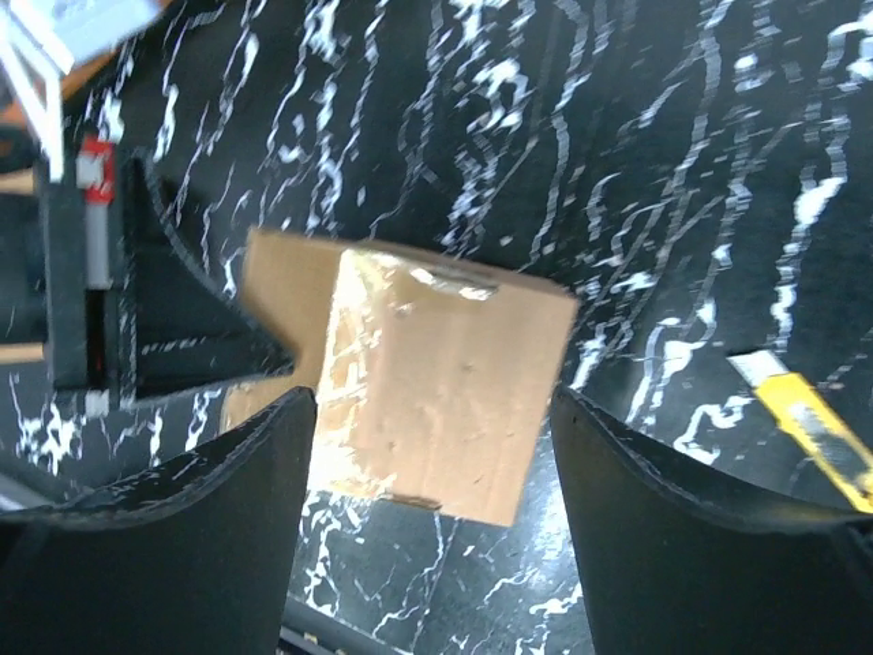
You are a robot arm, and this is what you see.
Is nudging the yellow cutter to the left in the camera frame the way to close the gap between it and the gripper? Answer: yes
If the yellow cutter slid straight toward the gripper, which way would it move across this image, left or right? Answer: left
